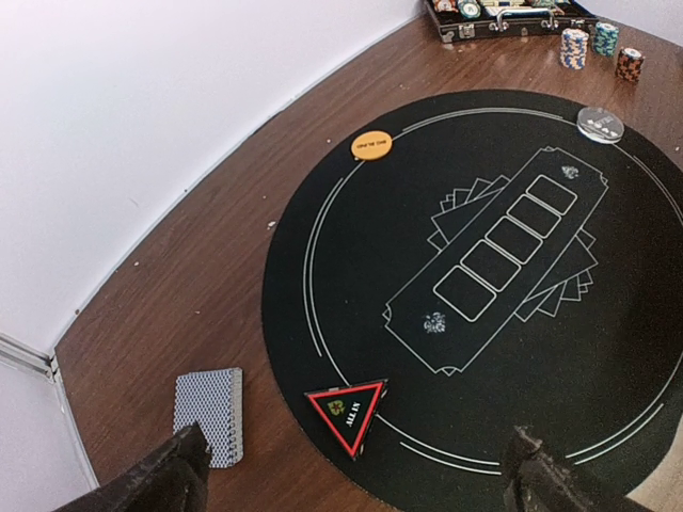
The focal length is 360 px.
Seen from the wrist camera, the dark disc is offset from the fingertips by 29.6 centimeters to the right.
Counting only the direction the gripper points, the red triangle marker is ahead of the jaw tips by 13.2 centimeters.
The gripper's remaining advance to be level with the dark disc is 31.9 centimeters.
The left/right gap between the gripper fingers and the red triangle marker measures 0.5 centimeters to the left.
